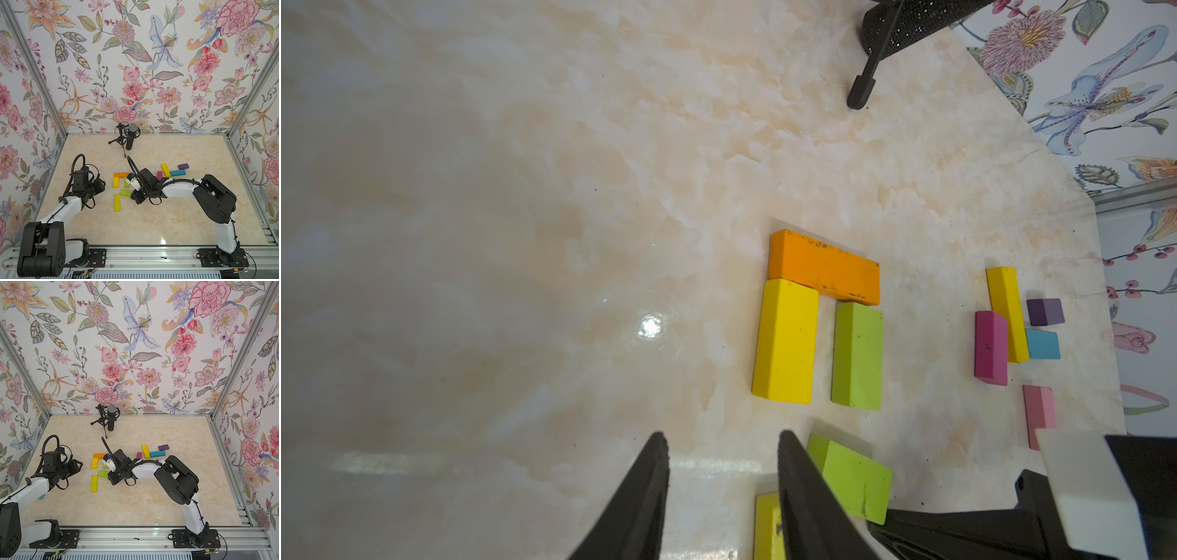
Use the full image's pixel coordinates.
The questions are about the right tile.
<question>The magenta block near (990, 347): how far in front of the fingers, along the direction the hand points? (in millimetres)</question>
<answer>About 166 millimetres along the axis.</answer>
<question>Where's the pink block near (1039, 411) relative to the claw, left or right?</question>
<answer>Confirmed: right.</answer>
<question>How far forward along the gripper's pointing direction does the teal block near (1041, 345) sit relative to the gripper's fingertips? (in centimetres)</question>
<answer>About 21.2 centimetres.</answer>
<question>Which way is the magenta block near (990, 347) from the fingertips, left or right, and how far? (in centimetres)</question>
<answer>Should be 24.4 centimetres right.</answer>
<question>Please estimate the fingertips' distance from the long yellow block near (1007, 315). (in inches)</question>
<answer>approx 14.2 inches</answer>
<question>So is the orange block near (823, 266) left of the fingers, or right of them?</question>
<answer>I'm going with right.</answer>
